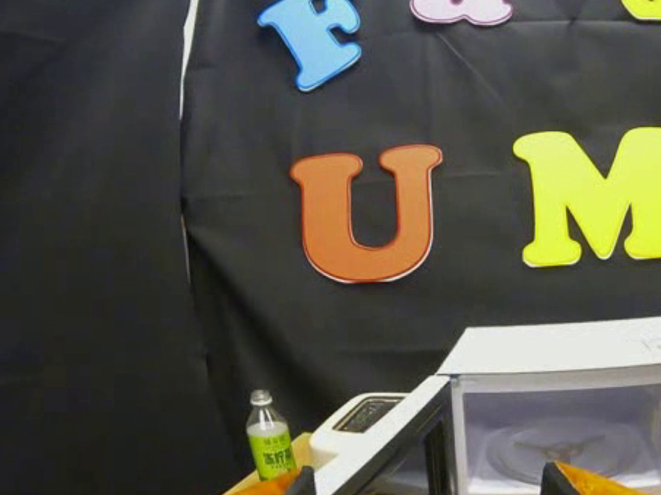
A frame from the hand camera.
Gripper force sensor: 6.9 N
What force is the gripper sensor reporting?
6.9 N
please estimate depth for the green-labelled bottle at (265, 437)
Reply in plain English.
About 23.1 inches.
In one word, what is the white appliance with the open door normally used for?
Heating
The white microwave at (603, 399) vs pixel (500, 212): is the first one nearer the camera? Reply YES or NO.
YES
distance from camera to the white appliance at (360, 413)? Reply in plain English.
Its depth is about 23.2 inches.
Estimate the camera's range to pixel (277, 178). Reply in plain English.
Its depth is about 38.3 inches.
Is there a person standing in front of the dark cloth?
No, there is nobody in front of the dark cloth.
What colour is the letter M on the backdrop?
Bright yellow
